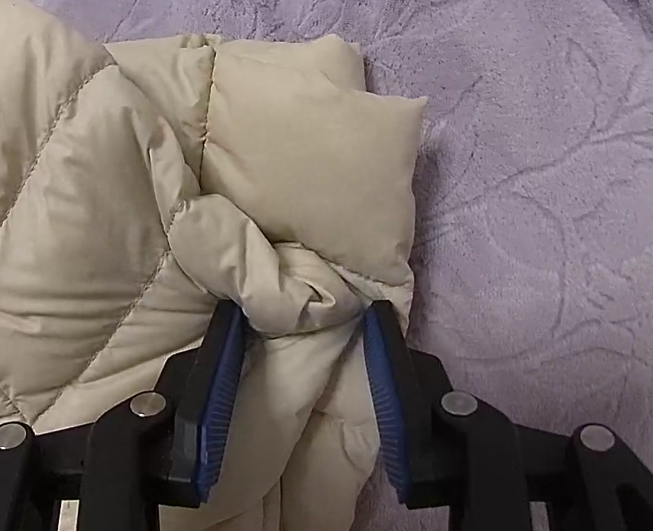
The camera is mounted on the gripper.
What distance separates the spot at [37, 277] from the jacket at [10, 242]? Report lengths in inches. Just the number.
0.5
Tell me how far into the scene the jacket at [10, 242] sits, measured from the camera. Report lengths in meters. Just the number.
0.095
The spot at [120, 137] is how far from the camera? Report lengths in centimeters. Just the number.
9.8
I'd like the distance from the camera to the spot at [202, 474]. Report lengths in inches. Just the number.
2.8
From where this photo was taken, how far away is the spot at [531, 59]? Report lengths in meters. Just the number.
0.124
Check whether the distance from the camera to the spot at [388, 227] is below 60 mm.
no
